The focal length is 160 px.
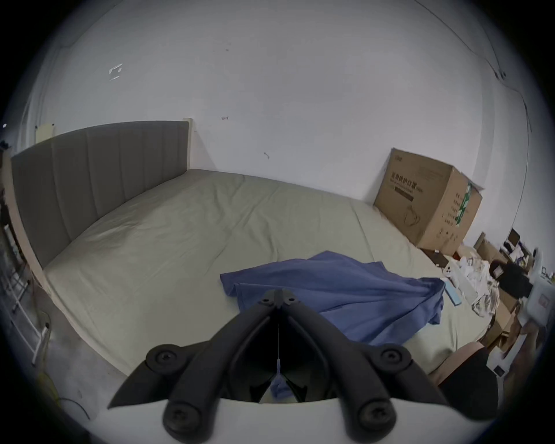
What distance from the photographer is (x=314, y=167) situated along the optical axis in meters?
1.124

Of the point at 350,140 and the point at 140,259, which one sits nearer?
the point at 140,259

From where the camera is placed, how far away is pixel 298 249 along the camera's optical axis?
1.643 ft

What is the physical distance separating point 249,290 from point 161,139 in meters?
0.897

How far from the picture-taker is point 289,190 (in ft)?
3.297

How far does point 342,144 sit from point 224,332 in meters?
1.245

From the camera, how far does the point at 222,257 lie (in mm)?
407

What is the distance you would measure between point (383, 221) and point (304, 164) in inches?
26.13

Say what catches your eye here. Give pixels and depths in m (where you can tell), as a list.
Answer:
- crumpled blue shirt [336,296]
- bed [179,228]: 0.469 m

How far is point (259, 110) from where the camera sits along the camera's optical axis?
0.937 meters

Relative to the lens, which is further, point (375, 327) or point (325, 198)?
point (325, 198)

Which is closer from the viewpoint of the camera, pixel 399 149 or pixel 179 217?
pixel 179 217

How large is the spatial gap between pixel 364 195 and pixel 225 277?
4.087 ft

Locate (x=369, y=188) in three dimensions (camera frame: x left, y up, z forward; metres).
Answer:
(-0.746, 0.274, 1.183)

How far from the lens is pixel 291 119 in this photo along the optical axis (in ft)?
3.167

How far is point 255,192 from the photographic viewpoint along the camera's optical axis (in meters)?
0.865

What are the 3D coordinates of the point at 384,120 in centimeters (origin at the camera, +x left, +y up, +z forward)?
(-79.8, 76.6, 90.5)

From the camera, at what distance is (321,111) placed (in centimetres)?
92.5
